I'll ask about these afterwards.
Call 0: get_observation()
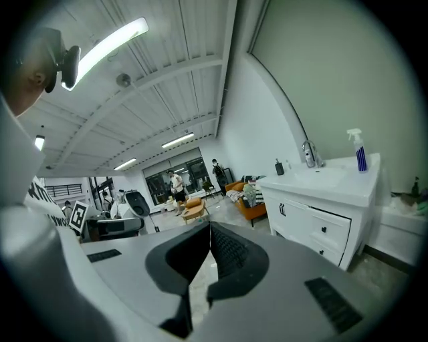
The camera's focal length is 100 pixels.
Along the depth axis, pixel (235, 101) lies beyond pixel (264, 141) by 1.2ft.
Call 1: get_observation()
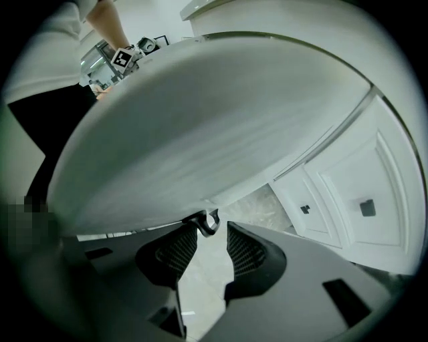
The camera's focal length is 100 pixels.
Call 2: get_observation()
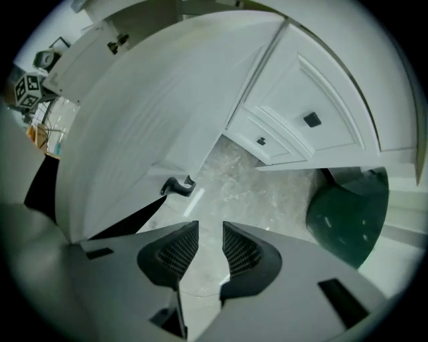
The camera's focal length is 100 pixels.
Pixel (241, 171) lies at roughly 2.3ft from the camera.
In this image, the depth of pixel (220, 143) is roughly 2.3ft.
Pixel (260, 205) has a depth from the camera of 2.4ft.
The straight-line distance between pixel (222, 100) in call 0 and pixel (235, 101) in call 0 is 2.7ft.
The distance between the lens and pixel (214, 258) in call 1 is 1.8ft.
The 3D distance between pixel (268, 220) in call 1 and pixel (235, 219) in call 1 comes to 0.7ft.
